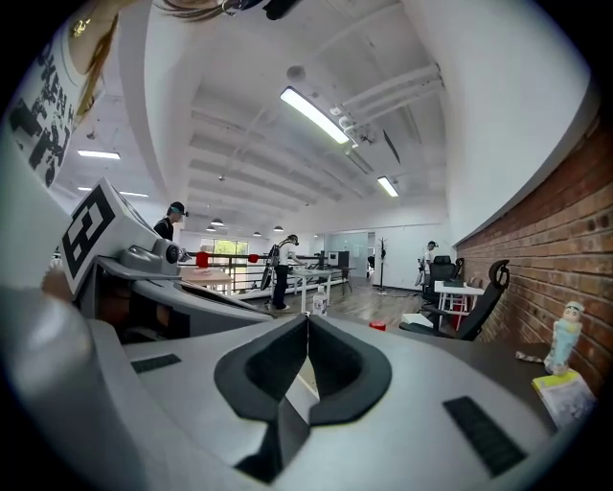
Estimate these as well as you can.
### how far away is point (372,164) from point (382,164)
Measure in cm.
~20cm

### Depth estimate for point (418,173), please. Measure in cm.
~293cm

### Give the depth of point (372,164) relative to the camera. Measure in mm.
~2400mm

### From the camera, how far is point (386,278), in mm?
~4616mm

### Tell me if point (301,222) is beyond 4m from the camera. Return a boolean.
True

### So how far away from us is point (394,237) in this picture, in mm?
~4552mm

